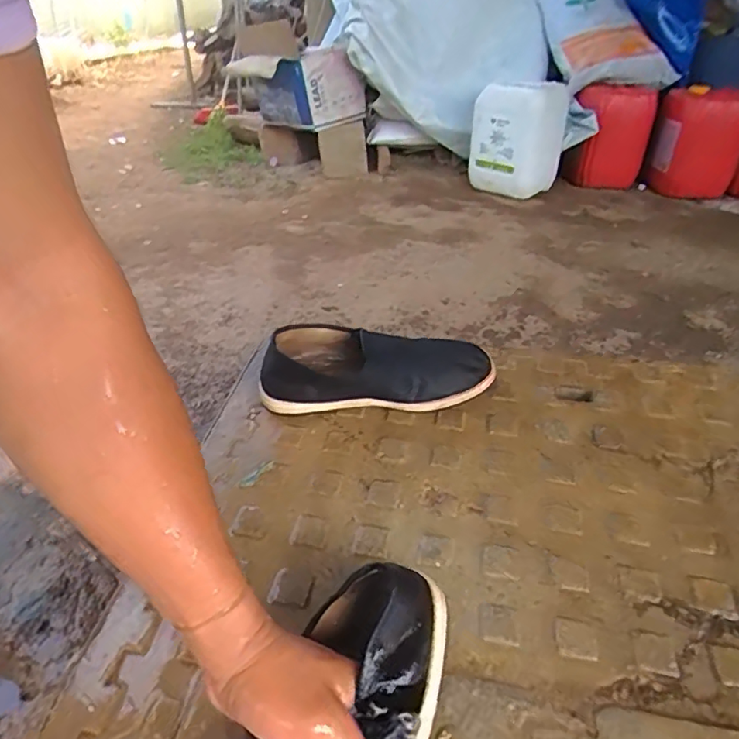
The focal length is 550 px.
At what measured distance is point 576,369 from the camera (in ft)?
2.079

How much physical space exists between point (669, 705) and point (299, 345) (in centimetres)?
45.3

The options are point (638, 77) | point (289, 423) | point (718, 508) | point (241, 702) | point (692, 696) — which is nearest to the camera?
point (241, 702)

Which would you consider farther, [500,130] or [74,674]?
[500,130]

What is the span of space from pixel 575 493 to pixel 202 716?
35.2cm

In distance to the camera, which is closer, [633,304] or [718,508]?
[718,508]

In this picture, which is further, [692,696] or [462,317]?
[462,317]

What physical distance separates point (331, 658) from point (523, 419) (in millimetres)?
334

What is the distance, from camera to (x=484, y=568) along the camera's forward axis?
44.8cm

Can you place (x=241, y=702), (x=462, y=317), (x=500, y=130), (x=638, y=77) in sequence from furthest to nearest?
(x=500, y=130), (x=638, y=77), (x=462, y=317), (x=241, y=702)

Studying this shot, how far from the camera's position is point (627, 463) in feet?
1.743

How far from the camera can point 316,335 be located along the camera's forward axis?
24.23 inches

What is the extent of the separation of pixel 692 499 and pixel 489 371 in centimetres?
22.1

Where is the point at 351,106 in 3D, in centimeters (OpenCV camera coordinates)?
(-8.4, -121.9, 255.2)

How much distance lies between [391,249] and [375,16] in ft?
4.354

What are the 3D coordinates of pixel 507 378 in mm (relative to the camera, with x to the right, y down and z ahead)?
(158, 10, 629)

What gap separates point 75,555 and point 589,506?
25.94 inches

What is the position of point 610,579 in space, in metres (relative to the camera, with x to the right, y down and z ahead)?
(0.191, 0.167, 0.438)

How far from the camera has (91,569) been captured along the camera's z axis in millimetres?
732

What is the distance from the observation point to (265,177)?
257.0 cm

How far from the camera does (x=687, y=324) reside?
3.983 ft

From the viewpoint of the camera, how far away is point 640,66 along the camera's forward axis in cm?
146.8

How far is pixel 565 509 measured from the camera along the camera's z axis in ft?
1.616
